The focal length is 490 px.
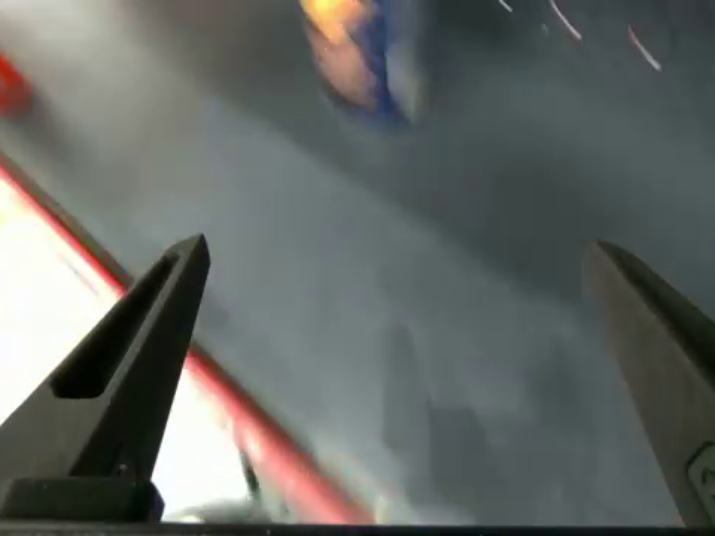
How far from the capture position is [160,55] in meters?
0.442

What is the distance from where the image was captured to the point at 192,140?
38.1 centimetres

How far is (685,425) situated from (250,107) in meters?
0.374

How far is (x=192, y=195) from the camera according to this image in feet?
1.158

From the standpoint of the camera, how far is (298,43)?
422 millimetres

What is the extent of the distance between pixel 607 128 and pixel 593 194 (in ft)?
0.187

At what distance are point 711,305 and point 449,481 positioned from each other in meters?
0.175

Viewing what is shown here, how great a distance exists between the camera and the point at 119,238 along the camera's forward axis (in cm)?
34.2

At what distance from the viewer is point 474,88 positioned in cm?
36.7

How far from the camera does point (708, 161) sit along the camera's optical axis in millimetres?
306

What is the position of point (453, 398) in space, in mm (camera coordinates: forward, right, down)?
(262, 52, 70)

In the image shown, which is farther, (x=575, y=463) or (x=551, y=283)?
(x=551, y=283)

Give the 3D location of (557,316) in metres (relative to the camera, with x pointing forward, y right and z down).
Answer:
(0.275, 0.114, 0.028)

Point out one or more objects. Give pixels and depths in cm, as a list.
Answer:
- standing can [359,54]: 30.2 cm

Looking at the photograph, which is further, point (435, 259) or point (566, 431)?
point (435, 259)

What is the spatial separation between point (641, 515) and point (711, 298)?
0.414ft

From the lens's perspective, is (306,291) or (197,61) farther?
(197,61)

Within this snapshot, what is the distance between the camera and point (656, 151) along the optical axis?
1.038ft
